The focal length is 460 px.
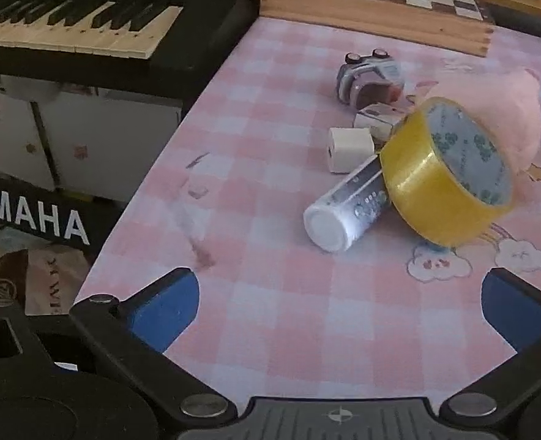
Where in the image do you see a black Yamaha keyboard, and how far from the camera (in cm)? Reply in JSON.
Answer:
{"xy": [49, 2], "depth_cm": 50.1}

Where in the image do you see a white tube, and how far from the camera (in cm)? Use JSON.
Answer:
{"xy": [349, 204], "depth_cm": 25.7}

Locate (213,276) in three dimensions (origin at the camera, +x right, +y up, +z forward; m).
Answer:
(-0.033, -0.032, 0.258)

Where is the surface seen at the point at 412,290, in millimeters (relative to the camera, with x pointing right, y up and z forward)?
(81, -42, 255)

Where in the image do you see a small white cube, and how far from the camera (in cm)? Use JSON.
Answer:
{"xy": [350, 149], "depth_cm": 30.9}

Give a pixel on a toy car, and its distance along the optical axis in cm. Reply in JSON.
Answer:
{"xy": [370, 75], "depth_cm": 35.9}

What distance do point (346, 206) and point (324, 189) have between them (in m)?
0.059

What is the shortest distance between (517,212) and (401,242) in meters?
0.102

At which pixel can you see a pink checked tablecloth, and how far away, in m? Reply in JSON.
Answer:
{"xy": [294, 308], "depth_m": 0.246}

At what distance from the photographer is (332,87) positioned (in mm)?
407

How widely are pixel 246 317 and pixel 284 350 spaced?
28 millimetres

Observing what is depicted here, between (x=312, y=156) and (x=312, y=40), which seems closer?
(x=312, y=156)

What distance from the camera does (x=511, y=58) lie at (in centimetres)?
49.0

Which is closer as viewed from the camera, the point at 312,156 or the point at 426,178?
the point at 426,178

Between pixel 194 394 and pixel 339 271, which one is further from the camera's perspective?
pixel 339 271

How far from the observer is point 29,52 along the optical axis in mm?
439

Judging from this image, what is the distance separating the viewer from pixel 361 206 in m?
0.260

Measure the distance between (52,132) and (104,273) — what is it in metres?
0.926

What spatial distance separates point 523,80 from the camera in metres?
0.285

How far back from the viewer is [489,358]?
0.222 metres

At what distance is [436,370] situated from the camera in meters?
0.219

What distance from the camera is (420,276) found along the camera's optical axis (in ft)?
0.857
